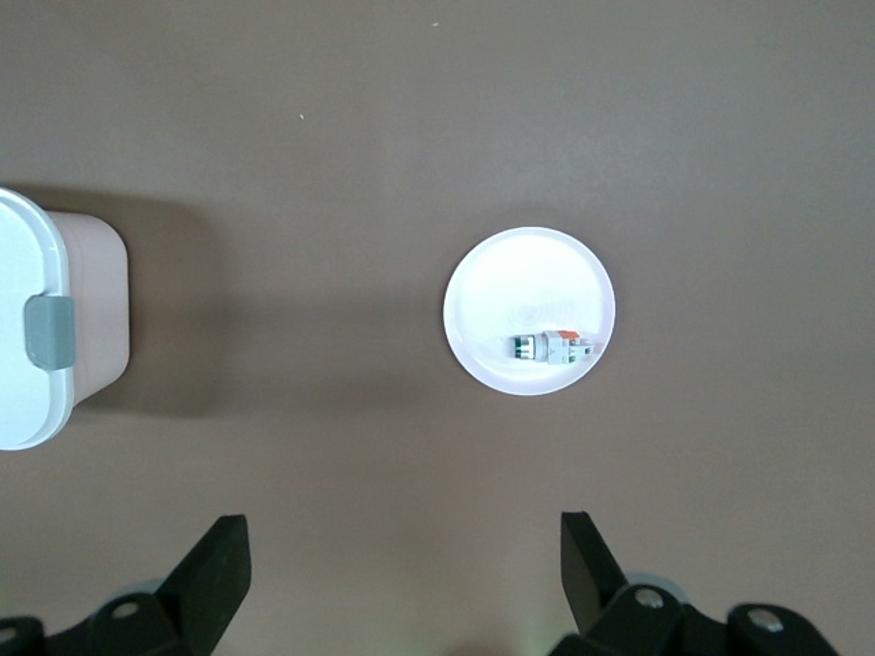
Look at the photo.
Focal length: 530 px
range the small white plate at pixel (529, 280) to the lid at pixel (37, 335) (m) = 0.467
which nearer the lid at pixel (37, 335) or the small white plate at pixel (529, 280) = lid
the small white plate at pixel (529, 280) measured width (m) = 0.187
